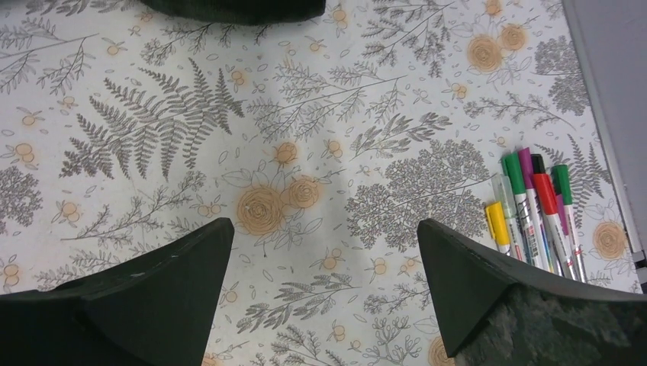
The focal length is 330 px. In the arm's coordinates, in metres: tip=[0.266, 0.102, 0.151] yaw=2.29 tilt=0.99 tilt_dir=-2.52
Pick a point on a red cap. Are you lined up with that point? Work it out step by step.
Red cap: pixel (542, 178)
Where the gripper would land, going straight down: (301, 225)
Offset right in the image ≈ 0.232 m
Offset up in the image ≈ 0.044 m
Image right, in the arm's axes = (cos(yaw), sin(yaw)) = (cos(2.29), sin(2.29)) = (-0.659, 0.752)
Image up, in the arm's axes = (-sin(yaw), cos(yaw)) = (-0.752, -0.659)
Move = offset right × image right + offset up × image up = 0.232 × (-0.659, 0.752) + 0.044 × (-0.752, -0.659) = (-0.186, 0.145) m
Target = tip + move = (0.266, 0.102) + (-0.186, 0.145) = (0.080, 0.247) m
Distance to move = √((-0.186)² + 0.145²) = 0.236 m
Lined up (within 0.02 m)? 0.236 ≥ 0.02, so no
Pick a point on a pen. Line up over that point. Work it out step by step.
Pen: pixel (560, 169)
Where the gripper would land, going straight down: (301, 225)
Offset right in the image ≈ 0.261 m
Offset up in the image ≈ 0.056 m
Image right, in the arm's axes = (cos(yaw), sin(yaw)) = (cos(2.29), sin(2.29)) = (-0.659, 0.752)
Image up, in the arm's axes = (-sin(yaw), cos(yaw)) = (-0.752, -0.659)
Move = offset right × image right + offset up × image up = 0.261 × (-0.659, 0.752) + 0.056 × (-0.752, -0.659) = (-0.214, 0.159) m
Target = tip + move = (0.266, 0.102) + (-0.214, 0.159) = (0.052, 0.261) m
Distance to move = √((-0.214)² + 0.159²) = 0.267 m
Lined up already (within 0.02 m)? 0.267 ≥ 0.02, so no
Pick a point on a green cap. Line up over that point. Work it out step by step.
Green cap: pixel (510, 160)
Where the gripper would land, going straight down: (301, 225)
Offset right in the image ≈ 0.206 m
Offset up in the image ≈ 0.064 m
Image right, in the arm's axes = (cos(yaw), sin(yaw)) = (cos(2.29), sin(2.29)) = (-0.659, 0.752)
Image up, in the arm's axes = (-sin(yaw), cos(yaw)) = (-0.752, -0.659)
Move = offset right × image right + offset up × image up = 0.206 × (-0.659, 0.752) + 0.064 × (-0.752, -0.659) = (-0.184, 0.113) m
Target = tip + move = (0.266, 0.102) + (-0.184, 0.113) = (0.082, 0.215) m
Distance to move = √((-0.184)² + 0.113²) = 0.216 m
Lined up already (within 0.02 m)? 0.216 ≥ 0.02, so no
